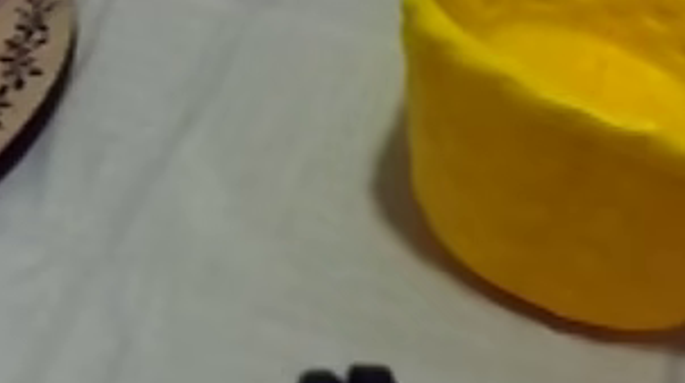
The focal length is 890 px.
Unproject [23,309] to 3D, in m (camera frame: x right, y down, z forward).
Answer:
(-0.114, 0.042, 0.299)

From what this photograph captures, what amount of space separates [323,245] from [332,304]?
0.093 feet

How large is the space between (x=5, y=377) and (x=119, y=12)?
210 mm

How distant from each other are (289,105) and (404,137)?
0.05m

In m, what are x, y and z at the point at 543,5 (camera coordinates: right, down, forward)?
(0.104, -0.097, 0.443)

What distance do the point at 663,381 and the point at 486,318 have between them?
73 millimetres

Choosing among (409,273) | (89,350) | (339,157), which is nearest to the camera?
(89,350)

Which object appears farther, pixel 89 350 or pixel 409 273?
pixel 409 273

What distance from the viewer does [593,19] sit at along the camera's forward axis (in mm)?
445

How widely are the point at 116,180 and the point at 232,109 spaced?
6.5 cm

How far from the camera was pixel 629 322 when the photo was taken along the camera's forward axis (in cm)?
31.6

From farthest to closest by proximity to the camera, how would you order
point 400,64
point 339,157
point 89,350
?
point 400,64 → point 339,157 → point 89,350

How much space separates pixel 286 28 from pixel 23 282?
191 mm

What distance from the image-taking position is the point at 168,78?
0.39 metres

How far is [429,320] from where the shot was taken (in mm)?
323

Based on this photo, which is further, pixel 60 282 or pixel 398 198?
pixel 398 198

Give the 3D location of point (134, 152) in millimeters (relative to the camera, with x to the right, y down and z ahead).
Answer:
(-86, -16, 360)

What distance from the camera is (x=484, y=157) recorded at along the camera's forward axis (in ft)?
0.93

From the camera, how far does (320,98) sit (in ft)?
1.31

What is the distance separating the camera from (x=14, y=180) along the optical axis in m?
0.34

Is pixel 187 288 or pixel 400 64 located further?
pixel 400 64

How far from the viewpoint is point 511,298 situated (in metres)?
0.33

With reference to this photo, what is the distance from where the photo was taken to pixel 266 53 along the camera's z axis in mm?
416
